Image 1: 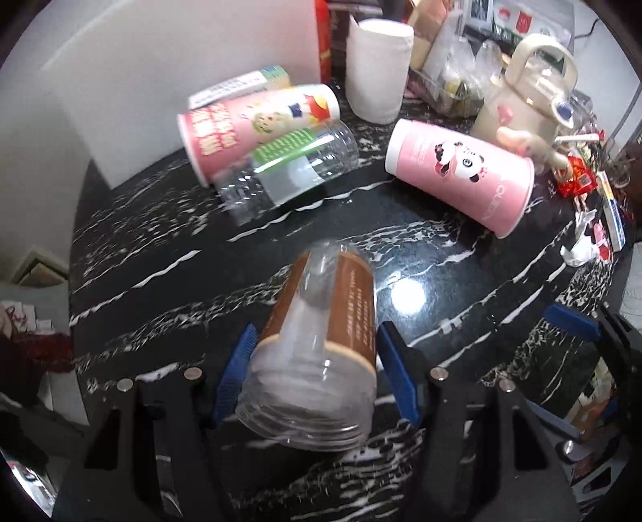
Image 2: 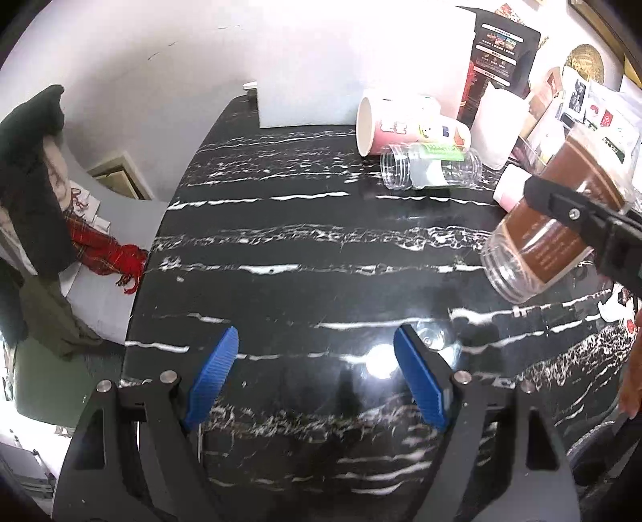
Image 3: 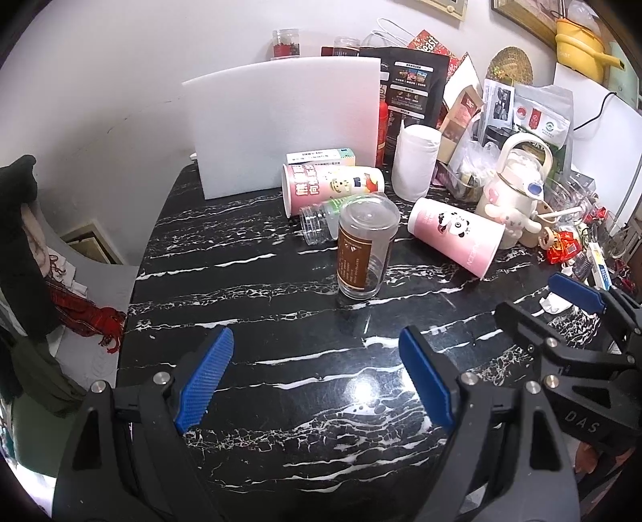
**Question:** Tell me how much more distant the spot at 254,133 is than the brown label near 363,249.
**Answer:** 16.7 cm

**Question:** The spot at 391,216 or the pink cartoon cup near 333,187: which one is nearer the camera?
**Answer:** the spot at 391,216

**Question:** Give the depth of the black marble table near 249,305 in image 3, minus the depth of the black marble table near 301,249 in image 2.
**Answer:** 5.3 cm

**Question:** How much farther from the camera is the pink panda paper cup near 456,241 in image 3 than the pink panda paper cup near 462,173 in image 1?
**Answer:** 11.8 cm

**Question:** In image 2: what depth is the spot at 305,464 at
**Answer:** 14.4 cm

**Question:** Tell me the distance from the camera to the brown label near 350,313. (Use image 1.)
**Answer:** 10.9 cm

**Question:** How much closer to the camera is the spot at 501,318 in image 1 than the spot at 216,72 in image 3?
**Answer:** 12.3 cm

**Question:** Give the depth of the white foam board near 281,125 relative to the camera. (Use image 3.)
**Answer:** 39.4 cm

